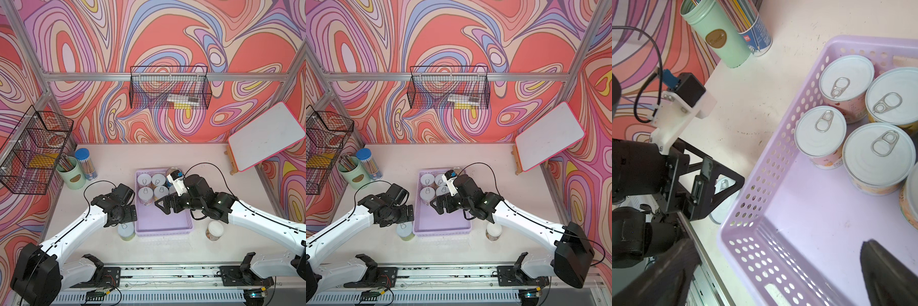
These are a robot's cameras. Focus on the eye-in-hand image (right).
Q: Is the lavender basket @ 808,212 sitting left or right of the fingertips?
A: right
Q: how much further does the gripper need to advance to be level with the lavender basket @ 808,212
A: about 0.148m
